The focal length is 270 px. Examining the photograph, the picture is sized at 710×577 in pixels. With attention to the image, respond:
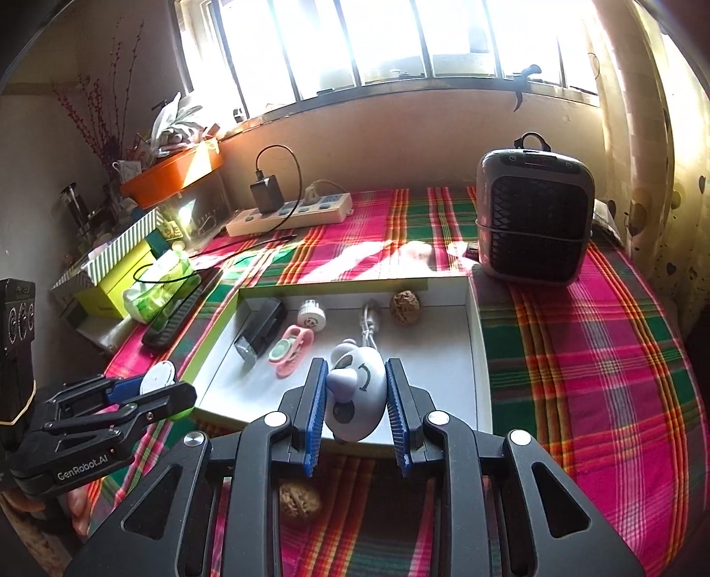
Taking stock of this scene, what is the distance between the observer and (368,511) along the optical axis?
132 mm

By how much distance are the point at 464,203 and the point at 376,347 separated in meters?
0.322

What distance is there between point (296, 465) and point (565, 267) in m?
0.264

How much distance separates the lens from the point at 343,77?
0.416 m

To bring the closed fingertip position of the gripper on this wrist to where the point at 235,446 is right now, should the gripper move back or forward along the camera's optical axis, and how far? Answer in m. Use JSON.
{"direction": "back", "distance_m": 0.060}

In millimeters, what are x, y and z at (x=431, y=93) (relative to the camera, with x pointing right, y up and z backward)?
(144, 376, -385)

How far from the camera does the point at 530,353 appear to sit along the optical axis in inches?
7.38

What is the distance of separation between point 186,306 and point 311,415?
0.356 meters

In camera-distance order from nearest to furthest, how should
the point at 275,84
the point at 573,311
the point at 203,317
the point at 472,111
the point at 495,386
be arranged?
the point at 495,386 < the point at 573,311 < the point at 203,317 < the point at 472,111 < the point at 275,84

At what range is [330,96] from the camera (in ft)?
1.438

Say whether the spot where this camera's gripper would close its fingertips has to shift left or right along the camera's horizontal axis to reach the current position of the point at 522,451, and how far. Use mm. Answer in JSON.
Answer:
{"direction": "right", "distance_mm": 47}

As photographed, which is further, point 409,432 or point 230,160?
point 230,160

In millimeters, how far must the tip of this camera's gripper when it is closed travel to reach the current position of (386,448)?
58

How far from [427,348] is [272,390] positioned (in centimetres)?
13.6

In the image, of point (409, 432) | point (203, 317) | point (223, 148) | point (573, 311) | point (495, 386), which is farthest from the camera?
point (223, 148)

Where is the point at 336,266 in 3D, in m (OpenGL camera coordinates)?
(-0.021, 0.040, -0.337)

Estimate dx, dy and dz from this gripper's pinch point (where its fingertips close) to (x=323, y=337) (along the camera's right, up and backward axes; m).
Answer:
(-0.028, -0.001, -0.122)

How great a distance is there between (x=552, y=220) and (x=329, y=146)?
468 millimetres

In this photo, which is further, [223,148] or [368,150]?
[223,148]

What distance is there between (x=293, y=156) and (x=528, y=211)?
509mm

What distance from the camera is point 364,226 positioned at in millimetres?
408

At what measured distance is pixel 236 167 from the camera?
22.92 inches

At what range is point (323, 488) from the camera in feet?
0.490

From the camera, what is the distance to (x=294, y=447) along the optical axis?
0.072m

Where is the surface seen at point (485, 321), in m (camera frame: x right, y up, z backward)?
(0.119, -0.021, -0.223)

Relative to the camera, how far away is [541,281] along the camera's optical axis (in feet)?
0.725

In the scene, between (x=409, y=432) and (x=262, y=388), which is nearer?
(x=409, y=432)
